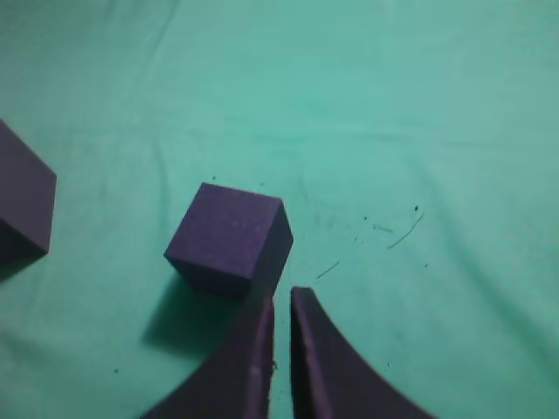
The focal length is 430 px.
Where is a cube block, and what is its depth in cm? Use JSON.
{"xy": [230, 246], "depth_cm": 24.2}
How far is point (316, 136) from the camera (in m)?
0.351
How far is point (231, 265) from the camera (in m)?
0.235
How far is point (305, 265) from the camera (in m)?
0.287
